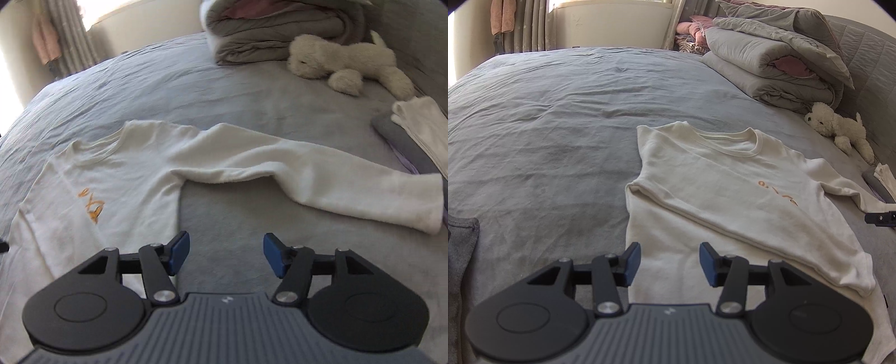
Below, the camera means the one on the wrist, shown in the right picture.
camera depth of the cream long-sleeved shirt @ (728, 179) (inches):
11
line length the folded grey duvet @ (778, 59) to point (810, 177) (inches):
19
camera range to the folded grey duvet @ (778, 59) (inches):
21
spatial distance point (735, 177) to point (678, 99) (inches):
12
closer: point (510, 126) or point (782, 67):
point (510, 126)
